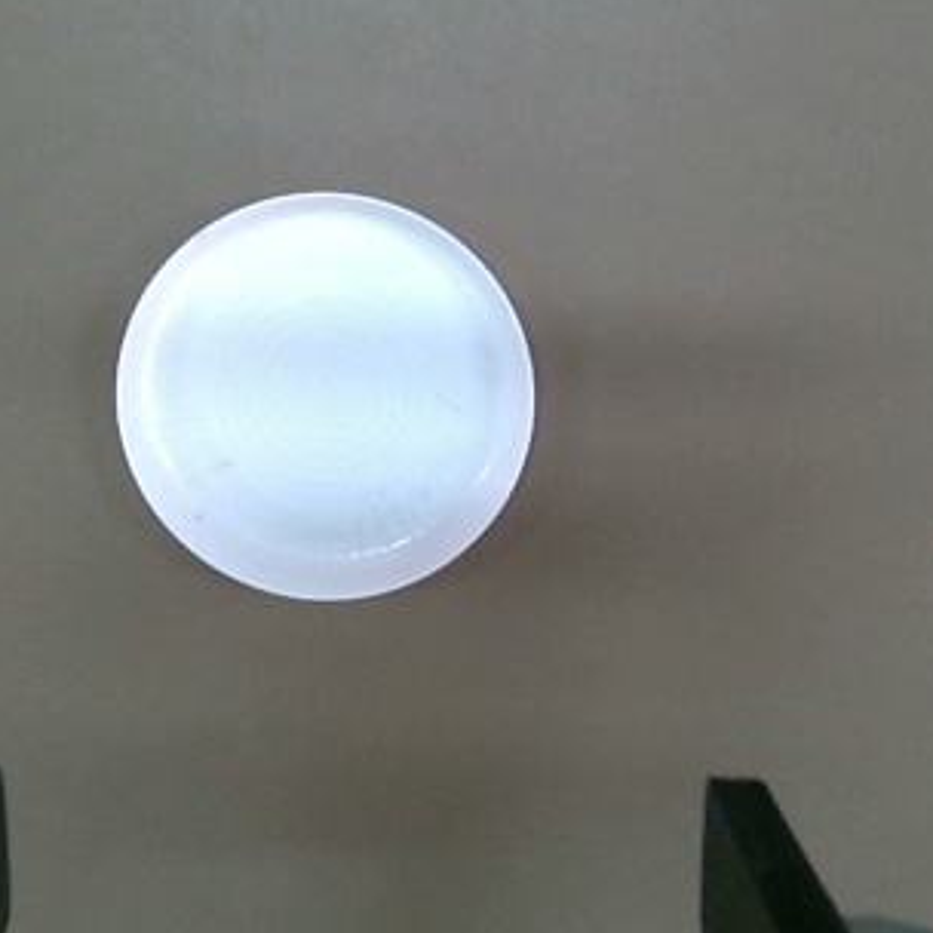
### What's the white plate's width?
~185 millimeters

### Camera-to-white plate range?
~545 millimeters

